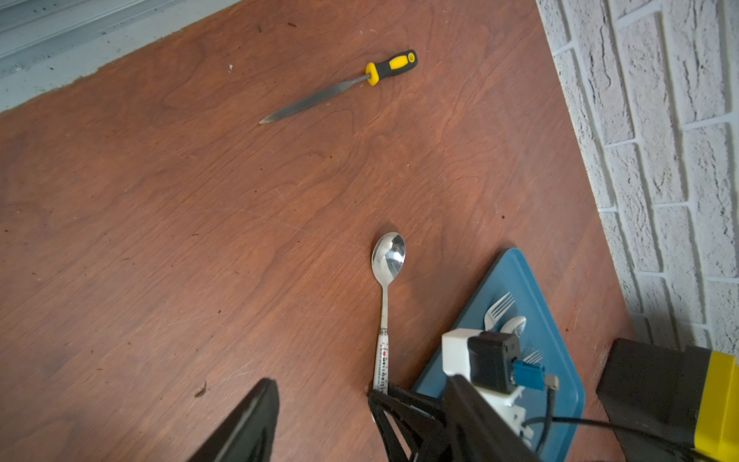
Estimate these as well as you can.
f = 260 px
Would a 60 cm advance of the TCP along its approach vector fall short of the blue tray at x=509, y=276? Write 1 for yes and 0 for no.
0
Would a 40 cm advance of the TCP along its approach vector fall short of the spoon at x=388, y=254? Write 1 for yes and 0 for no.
0
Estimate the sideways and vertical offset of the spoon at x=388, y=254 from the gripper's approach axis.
In the gripper frame, pointing the fingers straight at the spoon at x=388, y=254 calls for a shift of 0.9 in to the right and 1.7 in down.
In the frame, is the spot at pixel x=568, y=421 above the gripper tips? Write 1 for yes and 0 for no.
0.
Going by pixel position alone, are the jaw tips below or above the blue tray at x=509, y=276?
In the shot, the jaw tips are below the blue tray at x=509, y=276.
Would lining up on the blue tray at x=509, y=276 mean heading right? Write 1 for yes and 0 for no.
1
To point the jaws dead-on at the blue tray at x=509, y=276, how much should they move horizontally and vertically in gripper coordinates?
Go 8.3 in to the right and 5.2 in down.
